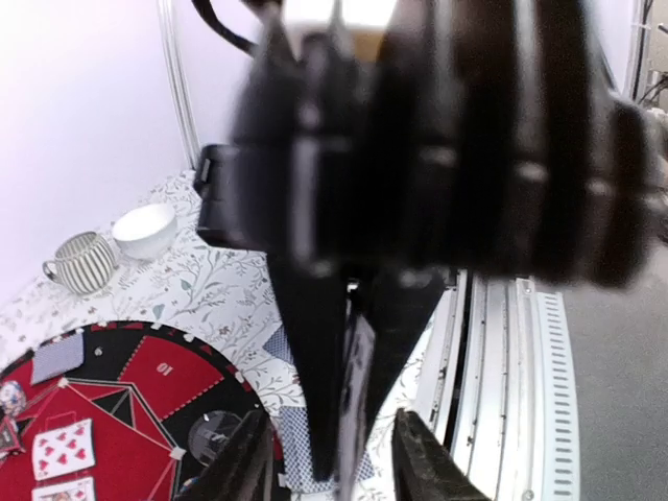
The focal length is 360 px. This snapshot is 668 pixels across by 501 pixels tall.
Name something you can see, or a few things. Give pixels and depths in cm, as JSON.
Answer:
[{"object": "held cards", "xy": [354, 397], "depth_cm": 8.8}]

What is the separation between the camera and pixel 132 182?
75.3cm

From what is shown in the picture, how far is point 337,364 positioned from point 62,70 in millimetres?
779

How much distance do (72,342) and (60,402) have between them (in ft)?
0.320

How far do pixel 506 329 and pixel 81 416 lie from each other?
0.512 m

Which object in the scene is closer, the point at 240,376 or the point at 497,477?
the point at 497,477

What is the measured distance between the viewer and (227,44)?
0.716 metres

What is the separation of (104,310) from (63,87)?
1.518 feet

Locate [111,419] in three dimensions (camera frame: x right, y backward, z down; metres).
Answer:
(-0.240, -0.307, 0.189)

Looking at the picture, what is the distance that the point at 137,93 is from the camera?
708mm

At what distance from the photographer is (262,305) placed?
453 mm

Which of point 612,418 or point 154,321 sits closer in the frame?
point 612,418

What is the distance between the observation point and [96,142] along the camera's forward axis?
636 millimetres

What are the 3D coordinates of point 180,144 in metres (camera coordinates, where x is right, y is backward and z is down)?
(-0.411, -0.886, -0.276)

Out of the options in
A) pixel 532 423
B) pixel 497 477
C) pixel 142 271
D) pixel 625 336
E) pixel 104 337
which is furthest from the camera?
pixel 142 271

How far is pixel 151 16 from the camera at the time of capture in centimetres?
67.4

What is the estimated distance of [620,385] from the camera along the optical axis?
28.6 centimetres

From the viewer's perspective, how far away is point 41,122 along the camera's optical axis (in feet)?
1.635
